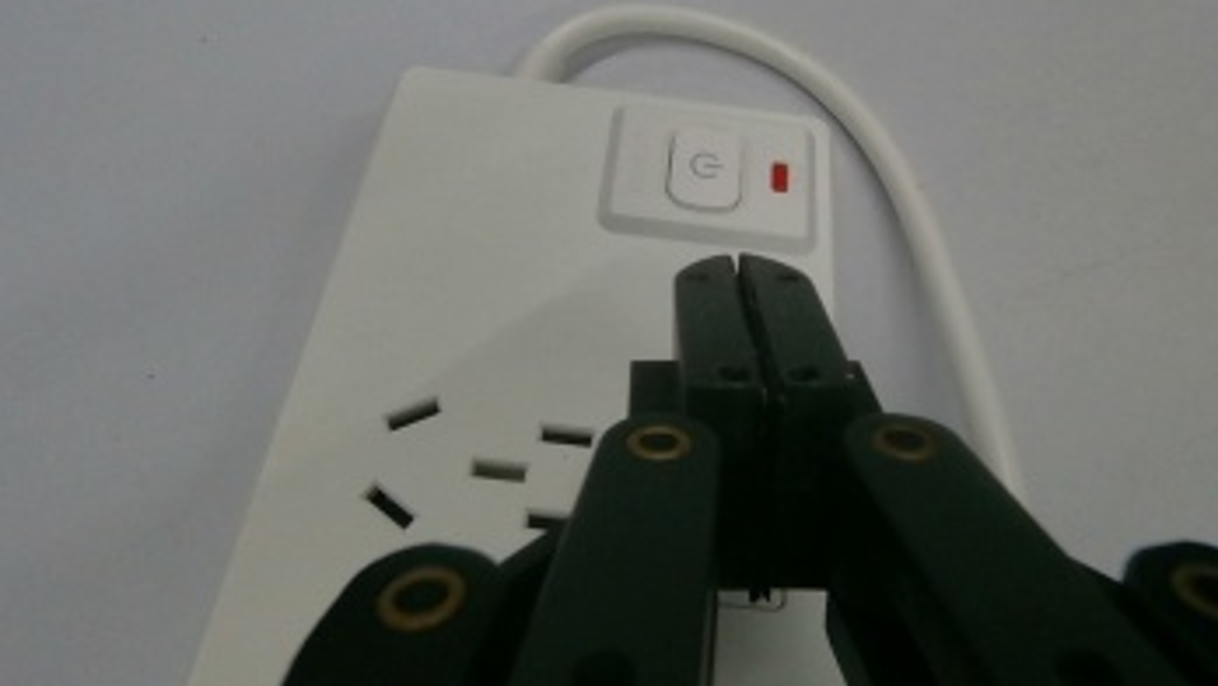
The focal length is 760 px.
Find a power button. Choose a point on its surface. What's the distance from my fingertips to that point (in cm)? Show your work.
Where the fingertips would meet: pixel (723, 327), depth ~ 11.4 cm
Power button: pixel (705, 162), depth ~ 14.0 cm
Forward = object depth - fingertip depth = 14.0 - 11.4 = 2.6 cm
Right of the fingertips ~ -0.1 cm
Down from the fingertips ~ -2.8 cm
Straight-line distance = sqrt(forward**2 + right**2 + down**2) = sqrt(2.6**2 + (-0.1)**2 + (-2.8)**2) = 3.8 cm
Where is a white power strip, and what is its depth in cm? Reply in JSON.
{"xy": [551, 190], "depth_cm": 13.6}
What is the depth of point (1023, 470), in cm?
14.4
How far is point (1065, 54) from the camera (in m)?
0.200
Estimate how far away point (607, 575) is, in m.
0.056
